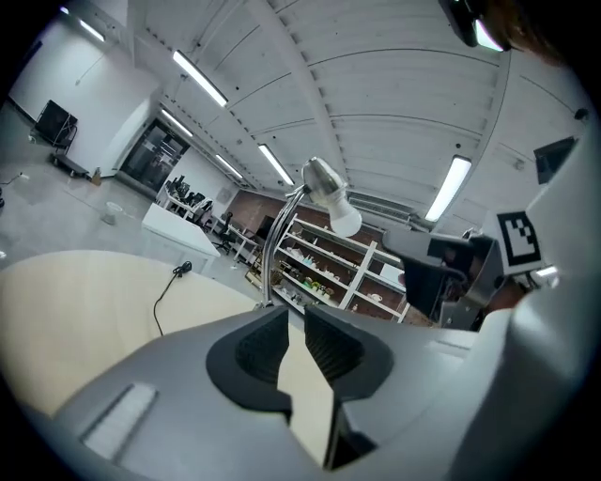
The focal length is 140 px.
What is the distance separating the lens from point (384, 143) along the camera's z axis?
5.016 ft

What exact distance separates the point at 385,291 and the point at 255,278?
2.904m

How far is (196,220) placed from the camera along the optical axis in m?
3.295

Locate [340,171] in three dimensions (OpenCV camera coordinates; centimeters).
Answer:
(82.0, -122.2, 238.7)

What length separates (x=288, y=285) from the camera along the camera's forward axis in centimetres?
345.4

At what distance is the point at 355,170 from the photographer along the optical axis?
2374 millimetres

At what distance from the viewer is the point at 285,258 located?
3922 millimetres

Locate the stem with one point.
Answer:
(271, 253)

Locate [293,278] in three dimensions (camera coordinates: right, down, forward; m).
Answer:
(-0.051, 0.910, 3.079)

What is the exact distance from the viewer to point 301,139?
233.1cm

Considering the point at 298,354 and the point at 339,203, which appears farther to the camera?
the point at 298,354

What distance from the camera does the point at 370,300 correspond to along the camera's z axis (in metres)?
2.220

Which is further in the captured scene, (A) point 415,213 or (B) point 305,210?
(B) point 305,210

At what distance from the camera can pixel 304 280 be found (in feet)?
10.382

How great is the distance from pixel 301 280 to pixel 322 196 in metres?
3.102

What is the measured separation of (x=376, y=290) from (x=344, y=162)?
2715mm

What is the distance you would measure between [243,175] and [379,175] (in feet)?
14.729

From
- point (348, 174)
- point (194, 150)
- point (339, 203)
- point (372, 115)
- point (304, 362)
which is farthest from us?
point (194, 150)
